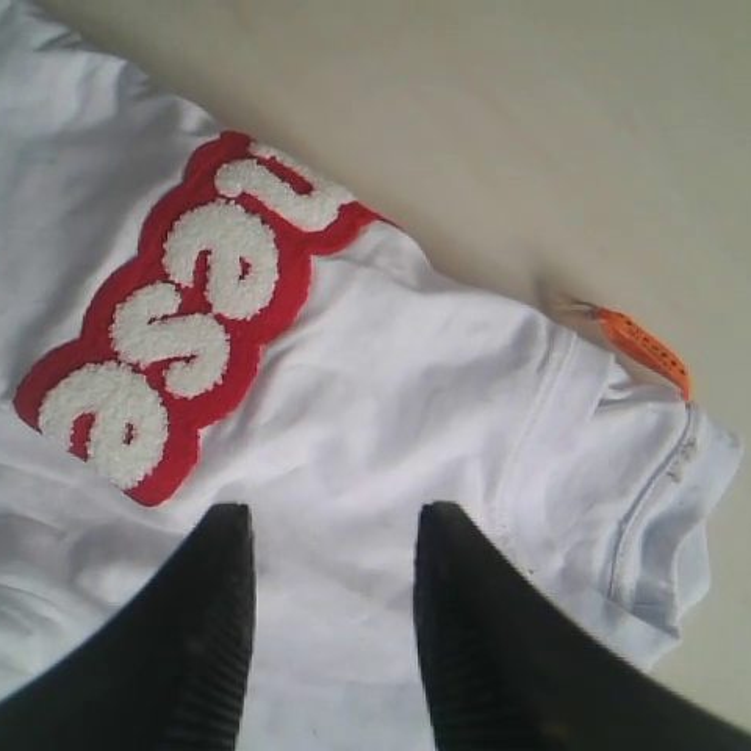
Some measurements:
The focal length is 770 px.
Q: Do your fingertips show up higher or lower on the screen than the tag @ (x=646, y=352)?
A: The fingertips are lower in the picture.
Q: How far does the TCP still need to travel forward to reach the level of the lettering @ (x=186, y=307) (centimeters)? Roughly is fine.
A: Around 16 cm forward.
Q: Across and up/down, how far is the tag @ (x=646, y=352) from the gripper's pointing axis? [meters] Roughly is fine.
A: Move the gripper 0.13 m right and 0.04 m down.
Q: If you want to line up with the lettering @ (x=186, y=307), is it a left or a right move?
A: I'm going with left.
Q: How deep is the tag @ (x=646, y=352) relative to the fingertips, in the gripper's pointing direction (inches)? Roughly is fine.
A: I'd say 7 in.
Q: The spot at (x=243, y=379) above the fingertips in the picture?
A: Yes.
